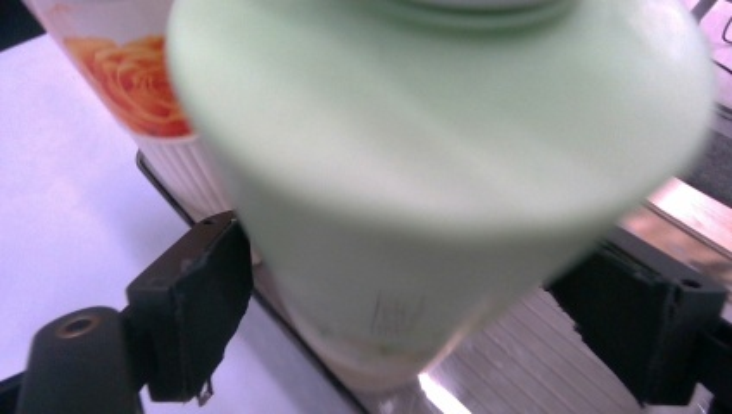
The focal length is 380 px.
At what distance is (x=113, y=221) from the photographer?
0.796ft

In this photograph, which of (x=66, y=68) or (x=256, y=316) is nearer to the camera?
(x=256, y=316)

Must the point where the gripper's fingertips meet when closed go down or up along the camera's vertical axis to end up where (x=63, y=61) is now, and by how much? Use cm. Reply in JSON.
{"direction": "up", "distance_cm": 13.1}

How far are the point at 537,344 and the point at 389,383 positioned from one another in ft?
0.28

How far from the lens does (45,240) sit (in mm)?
234

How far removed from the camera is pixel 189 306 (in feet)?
0.22

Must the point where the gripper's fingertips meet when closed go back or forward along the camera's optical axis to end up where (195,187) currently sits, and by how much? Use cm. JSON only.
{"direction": "forward", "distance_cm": 4.2}

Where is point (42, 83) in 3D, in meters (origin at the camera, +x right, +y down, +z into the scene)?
(-0.264, -0.101, 0.305)

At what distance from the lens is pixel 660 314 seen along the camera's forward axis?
0.07 m

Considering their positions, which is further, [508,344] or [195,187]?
[508,344]

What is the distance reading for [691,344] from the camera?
0.213 ft

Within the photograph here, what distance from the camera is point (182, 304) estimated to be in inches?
2.58

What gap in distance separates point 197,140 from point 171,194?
0.157 ft

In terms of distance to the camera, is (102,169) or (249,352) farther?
(102,169)

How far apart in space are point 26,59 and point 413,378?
0.40 metres

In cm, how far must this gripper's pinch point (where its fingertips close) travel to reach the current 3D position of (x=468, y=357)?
12.9

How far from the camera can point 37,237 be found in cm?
23.5

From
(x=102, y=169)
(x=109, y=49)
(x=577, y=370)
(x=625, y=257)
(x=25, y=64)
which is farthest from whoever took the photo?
(x=25, y=64)

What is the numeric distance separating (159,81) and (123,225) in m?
0.17

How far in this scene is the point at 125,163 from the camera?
0.27 metres

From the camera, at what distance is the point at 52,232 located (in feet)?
0.78

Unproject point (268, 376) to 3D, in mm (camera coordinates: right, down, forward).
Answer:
(-51, 90, 198)

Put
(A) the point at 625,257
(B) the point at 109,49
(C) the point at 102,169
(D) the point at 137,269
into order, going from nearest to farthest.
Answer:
(A) the point at 625,257, (B) the point at 109,49, (D) the point at 137,269, (C) the point at 102,169

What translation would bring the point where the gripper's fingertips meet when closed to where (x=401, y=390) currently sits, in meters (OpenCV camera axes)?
(0.010, 0.090, 0.084)

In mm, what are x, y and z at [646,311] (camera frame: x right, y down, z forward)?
(51, 19, 68)

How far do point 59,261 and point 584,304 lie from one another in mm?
277
